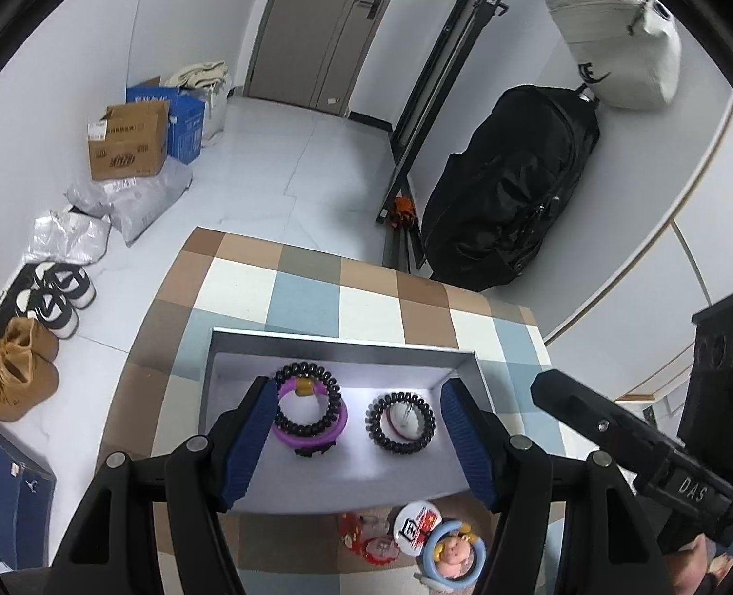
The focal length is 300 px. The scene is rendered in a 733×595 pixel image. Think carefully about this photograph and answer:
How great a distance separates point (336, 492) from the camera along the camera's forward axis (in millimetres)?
165

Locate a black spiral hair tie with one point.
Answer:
[309,396]

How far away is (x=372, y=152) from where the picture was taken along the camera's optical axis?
5.621ft

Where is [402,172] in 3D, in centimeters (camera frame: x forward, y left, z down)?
(97.7, -12.5, -43.3)

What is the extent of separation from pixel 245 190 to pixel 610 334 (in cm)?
121.2

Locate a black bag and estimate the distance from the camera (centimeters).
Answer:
(509,187), 41.9 centimeters

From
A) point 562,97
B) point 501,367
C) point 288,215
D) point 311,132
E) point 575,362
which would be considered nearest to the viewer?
point 501,367

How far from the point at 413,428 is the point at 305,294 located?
150 millimetres

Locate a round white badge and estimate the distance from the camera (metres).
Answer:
(414, 523), 0.159 metres

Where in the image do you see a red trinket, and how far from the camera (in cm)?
(365,538), 13.9 cm

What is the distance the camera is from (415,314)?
0.999 feet

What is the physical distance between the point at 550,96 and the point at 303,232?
837 mm

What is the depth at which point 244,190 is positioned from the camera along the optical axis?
3.405ft

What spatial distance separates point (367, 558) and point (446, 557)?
5.4 cm

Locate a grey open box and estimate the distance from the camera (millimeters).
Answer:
[338,343], 175 millimeters

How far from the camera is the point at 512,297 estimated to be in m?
0.568

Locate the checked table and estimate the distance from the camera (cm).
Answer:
[309, 289], 27.5 cm

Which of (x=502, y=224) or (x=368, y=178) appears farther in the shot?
(x=368, y=178)

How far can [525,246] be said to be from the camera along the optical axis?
0.470 meters

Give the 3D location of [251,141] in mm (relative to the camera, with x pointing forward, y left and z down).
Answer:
(1334, 590, -823)

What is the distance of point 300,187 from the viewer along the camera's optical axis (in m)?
1.170

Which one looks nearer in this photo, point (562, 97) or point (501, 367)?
point (501, 367)

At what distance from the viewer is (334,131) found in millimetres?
1764
